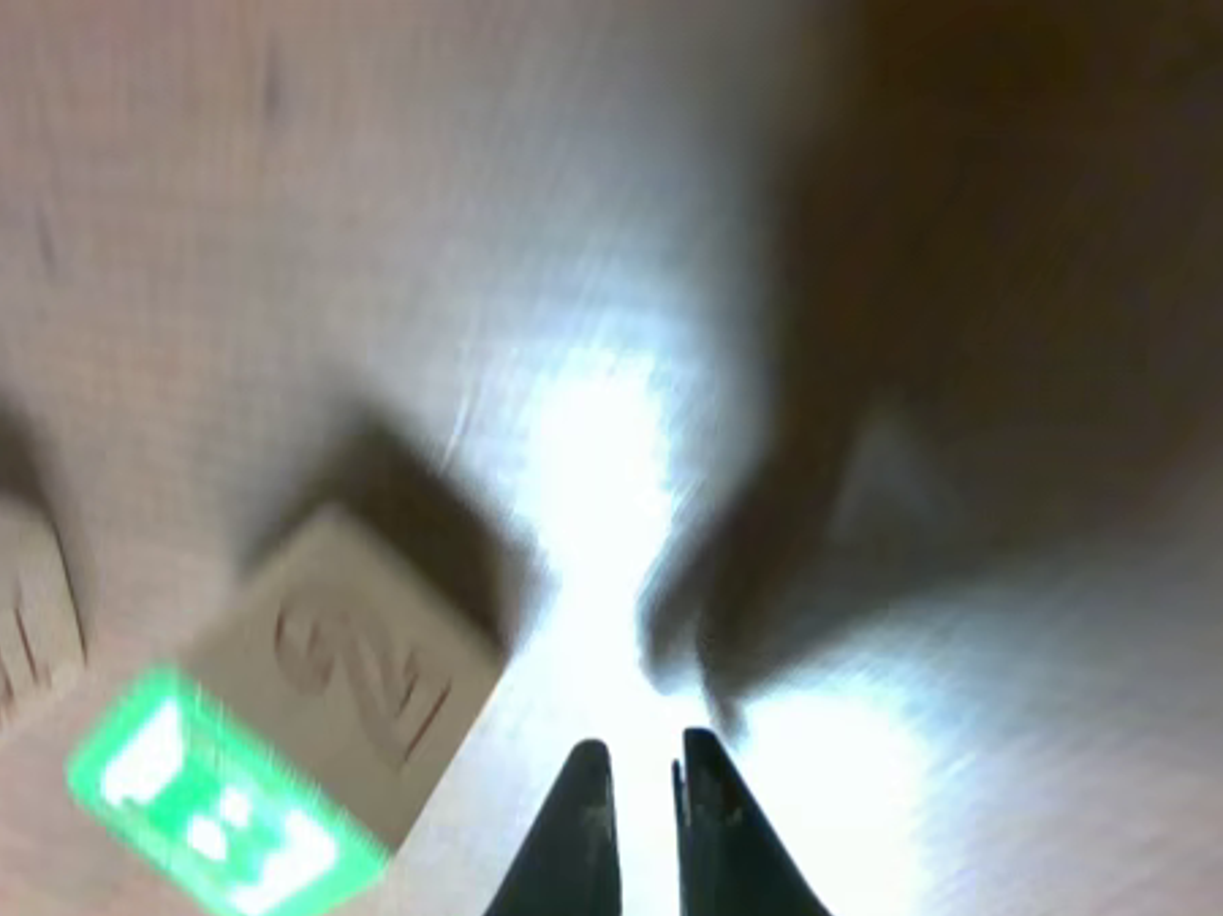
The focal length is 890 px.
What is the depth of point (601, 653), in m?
0.11
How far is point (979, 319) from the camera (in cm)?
7.7
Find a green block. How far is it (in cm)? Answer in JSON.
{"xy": [178, 776], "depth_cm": 9.4}
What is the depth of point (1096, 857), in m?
0.10
